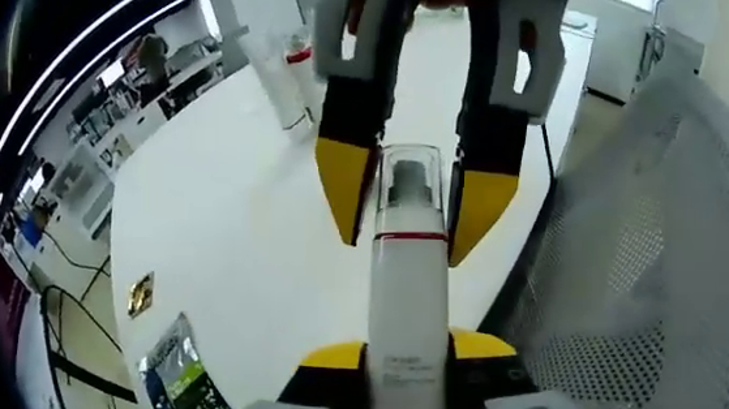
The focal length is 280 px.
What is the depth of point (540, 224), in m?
0.249
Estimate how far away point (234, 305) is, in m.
0.224
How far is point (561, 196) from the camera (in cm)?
25.8
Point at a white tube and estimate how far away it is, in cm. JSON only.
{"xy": [408, 280], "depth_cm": 9.2}
